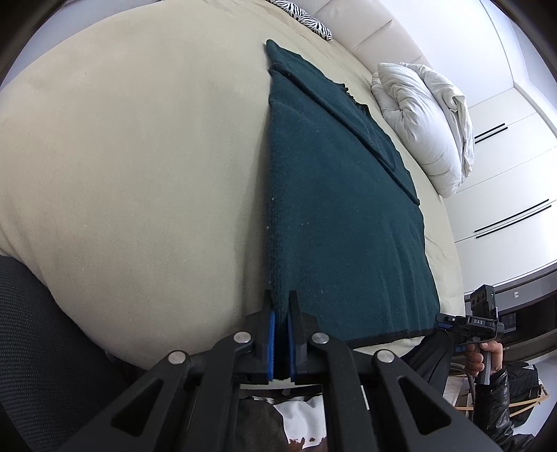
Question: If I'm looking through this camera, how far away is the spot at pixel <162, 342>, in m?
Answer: It's roughly 0.087 m from the lens.

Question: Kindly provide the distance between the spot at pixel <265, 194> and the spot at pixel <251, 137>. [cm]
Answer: It's about 5.5 cm.

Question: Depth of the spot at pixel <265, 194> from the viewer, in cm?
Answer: Depth: 15.8 cm.

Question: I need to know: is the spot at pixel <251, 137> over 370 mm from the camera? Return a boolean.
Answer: False

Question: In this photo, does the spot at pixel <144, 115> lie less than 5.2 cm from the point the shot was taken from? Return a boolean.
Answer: False

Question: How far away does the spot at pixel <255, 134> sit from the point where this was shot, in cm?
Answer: Around 17.0 cm.

